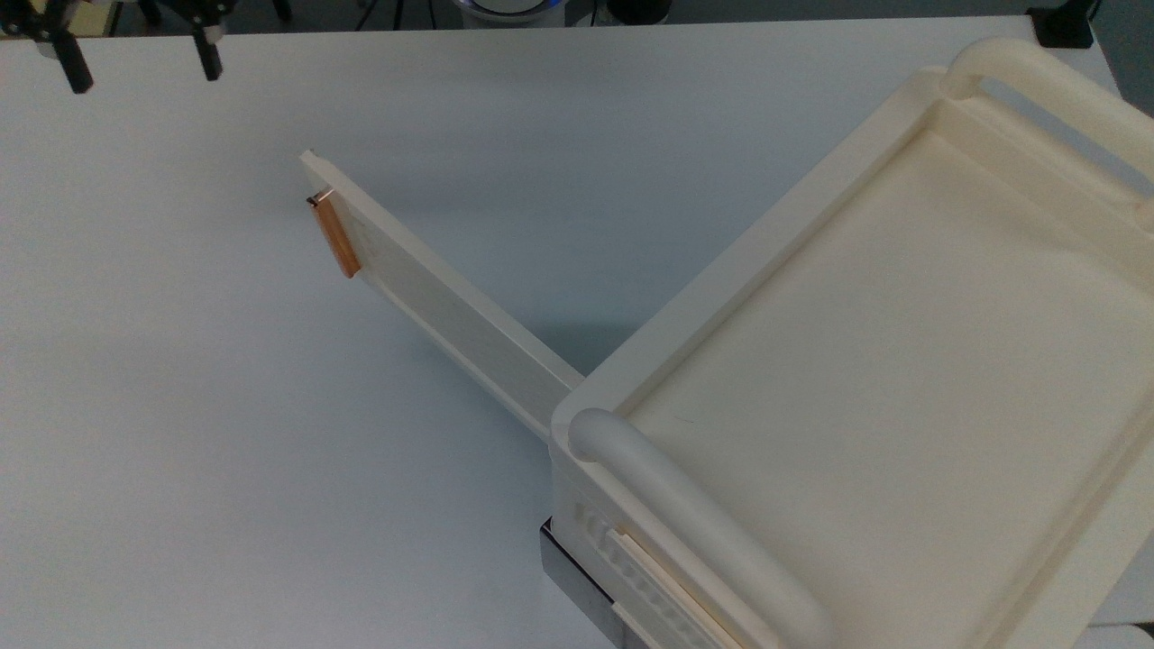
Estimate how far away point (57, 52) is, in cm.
55.3
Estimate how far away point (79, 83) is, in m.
0.563
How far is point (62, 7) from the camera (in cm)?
52.8
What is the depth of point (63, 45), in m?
0.548
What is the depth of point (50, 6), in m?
0.526
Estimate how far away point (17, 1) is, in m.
0.530
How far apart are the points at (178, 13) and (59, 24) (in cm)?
7.8
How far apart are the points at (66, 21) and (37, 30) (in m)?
0.022
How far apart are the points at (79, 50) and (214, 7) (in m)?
0.111
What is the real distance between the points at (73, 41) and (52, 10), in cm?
3.3
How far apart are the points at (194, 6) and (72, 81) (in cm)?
10.7
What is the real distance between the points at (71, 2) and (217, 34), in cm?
9.0
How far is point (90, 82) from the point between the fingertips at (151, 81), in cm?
4.3
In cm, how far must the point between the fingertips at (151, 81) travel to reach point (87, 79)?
4.3
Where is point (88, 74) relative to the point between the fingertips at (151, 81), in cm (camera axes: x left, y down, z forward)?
4.3, -0.4, -0.3
